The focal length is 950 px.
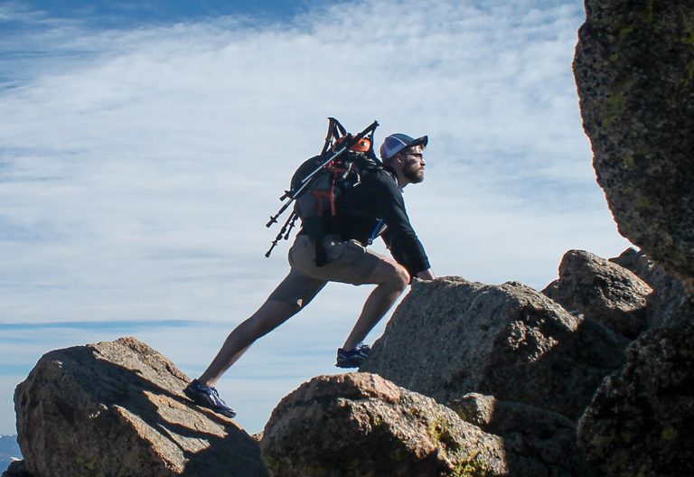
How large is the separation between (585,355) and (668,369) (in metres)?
3.42

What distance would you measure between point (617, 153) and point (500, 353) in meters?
4.07

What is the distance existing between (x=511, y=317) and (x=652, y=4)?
4.80 meters

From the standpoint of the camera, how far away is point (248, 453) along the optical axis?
13477mm

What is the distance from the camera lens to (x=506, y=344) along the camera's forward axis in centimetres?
1162

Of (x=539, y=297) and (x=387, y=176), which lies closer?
(x=539, y=297)

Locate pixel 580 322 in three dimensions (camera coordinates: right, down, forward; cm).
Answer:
(305, 109, 1242)

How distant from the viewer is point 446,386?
1214 centimetres

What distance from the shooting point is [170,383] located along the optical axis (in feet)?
49.4

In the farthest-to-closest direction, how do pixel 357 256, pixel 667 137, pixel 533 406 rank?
1. pixel 357 256
2. pixel 533 406
3. pixel 667 137

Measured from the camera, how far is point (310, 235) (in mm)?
14234

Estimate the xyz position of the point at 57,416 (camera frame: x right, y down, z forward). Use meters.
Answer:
(-3.96, 2.43, 13.01)

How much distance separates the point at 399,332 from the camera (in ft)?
46.5

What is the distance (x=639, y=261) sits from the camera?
706 inches

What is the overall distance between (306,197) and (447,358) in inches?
139

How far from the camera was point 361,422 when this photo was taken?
8.72m

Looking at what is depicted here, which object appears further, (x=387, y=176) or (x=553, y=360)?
(x=387, y=176)

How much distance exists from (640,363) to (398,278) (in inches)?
247

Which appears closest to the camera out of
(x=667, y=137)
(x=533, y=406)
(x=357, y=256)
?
(x=667, y=137)

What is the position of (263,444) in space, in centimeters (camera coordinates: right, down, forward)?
(-79, 194, 895)

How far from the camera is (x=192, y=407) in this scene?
14.2m

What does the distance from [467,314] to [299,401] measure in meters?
4.11

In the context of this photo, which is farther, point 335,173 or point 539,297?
point 335,173
